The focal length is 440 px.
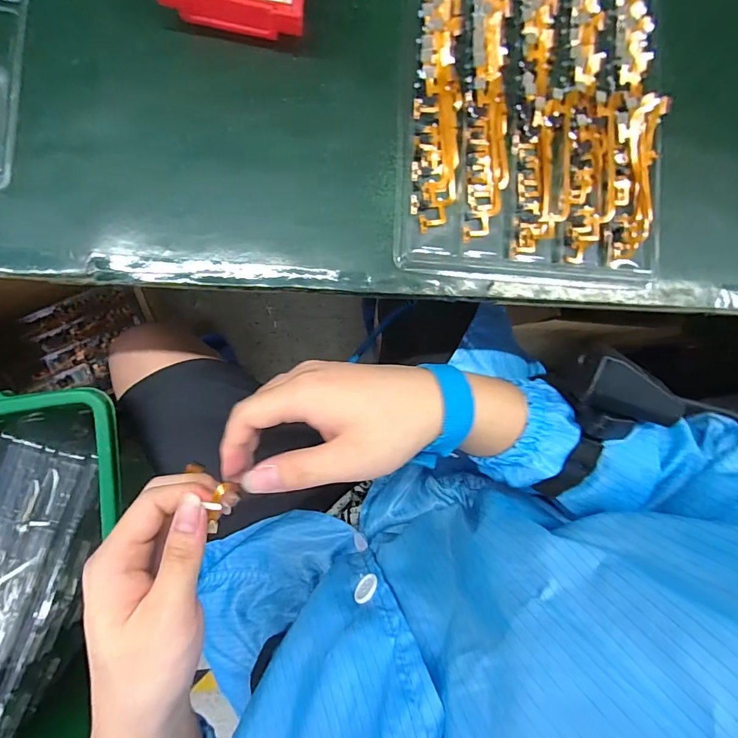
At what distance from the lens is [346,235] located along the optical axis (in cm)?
33.9

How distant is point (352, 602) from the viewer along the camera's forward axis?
0.940 feet

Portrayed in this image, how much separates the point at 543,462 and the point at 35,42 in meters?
0.46

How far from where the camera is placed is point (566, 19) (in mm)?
376

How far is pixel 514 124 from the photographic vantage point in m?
0.36

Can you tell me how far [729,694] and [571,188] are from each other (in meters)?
0.34

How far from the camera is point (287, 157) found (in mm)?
334

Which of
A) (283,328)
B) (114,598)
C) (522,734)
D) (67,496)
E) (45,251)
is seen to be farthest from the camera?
(283,328)

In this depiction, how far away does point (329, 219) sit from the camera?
33.9 cm

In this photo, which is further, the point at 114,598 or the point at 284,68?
the point at 284,68

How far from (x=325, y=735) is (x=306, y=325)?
887mm

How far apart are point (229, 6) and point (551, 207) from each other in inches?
11.22

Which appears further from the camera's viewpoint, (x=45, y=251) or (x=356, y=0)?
(x=356, y=0)

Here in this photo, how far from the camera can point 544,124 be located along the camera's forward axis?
362mm

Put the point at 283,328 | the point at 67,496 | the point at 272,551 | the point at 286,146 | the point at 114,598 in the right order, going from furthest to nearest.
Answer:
the point at 283,328 → the point at 67,496 → the point at 272,551 → the point at 286,146 → the point at 114,598

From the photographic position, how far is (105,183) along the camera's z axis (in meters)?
0.31

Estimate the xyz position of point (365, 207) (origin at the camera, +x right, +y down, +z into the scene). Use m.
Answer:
(-0.004, -0.128, 0.343)

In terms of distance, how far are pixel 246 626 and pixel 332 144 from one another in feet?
1.36

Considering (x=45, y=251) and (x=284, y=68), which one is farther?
(x=284, y=68)

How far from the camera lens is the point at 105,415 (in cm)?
43.3

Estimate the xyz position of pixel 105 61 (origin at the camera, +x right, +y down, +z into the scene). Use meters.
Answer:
(-0.200, -0.232, 0.311)

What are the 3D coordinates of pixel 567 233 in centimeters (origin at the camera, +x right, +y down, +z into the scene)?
(16.1, -11.2, 36.6)

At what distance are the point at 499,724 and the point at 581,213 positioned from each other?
0.35 m
